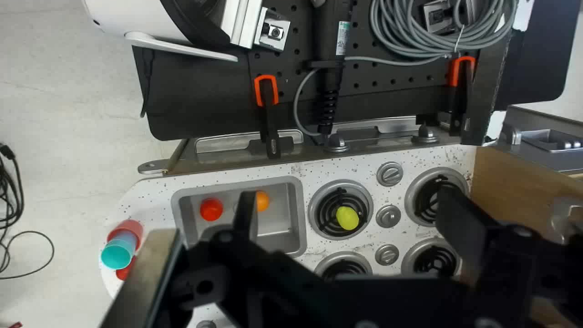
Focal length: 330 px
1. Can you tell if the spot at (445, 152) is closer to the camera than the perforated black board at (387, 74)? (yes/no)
No.
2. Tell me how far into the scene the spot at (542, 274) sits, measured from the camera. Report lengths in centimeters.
11.2 cm.
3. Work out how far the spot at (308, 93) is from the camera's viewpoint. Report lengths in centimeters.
43.6 cm.
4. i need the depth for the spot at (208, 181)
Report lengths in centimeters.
62.8 cm.
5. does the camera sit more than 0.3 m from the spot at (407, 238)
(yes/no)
Yes.
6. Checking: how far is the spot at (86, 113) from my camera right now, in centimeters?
107.8 cm.
